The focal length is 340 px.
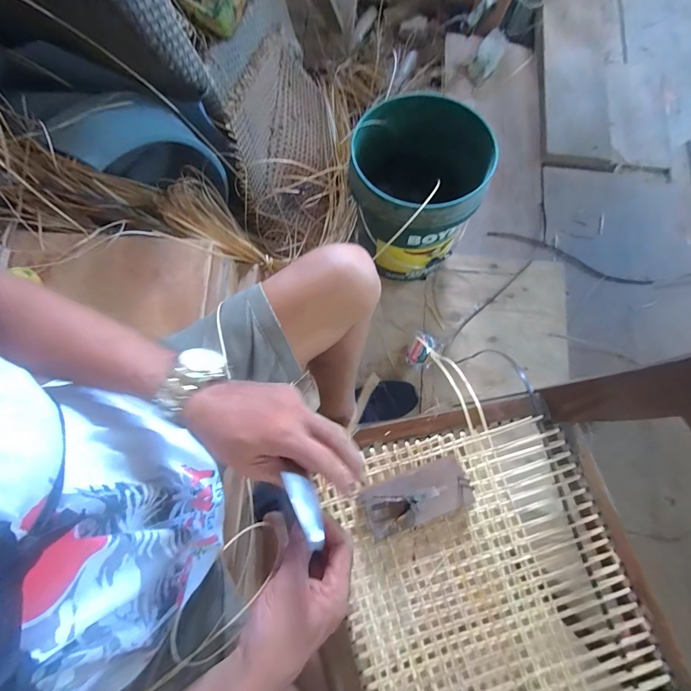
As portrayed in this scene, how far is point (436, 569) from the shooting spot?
0.412 meters

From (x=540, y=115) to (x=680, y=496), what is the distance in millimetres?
1130

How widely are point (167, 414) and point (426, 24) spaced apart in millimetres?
1606

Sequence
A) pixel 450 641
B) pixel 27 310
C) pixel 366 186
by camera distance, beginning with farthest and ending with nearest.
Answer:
pixel 366 186 → pixel 450 641 → pixel 27 310

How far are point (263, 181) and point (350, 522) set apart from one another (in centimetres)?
77.0

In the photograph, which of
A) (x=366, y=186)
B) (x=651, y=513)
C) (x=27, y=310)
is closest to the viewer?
(x=27, y=310)

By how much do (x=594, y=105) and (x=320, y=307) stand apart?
1.265 m

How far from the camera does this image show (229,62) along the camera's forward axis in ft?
2.238

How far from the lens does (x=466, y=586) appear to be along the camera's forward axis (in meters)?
0.411

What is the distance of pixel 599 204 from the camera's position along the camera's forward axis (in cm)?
101.0

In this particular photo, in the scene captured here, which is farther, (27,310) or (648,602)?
(648,602)

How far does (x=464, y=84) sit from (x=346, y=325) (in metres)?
1.101

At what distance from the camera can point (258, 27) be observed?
0.768 metres

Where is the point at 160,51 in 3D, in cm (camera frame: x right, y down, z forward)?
(-28.7, -45.5, 53.1)

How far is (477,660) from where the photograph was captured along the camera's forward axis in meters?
0.394

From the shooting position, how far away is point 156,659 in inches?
15.78

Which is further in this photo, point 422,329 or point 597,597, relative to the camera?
point 422,329

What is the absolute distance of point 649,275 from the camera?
96.8cm

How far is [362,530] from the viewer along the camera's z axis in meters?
0.419

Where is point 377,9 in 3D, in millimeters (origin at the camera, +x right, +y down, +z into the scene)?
(117, -1215, 1237)

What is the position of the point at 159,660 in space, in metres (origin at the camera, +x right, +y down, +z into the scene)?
(-0.217, 0.369, 0.401)

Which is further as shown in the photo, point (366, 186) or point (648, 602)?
point (366, 186)

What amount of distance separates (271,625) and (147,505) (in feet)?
0.480
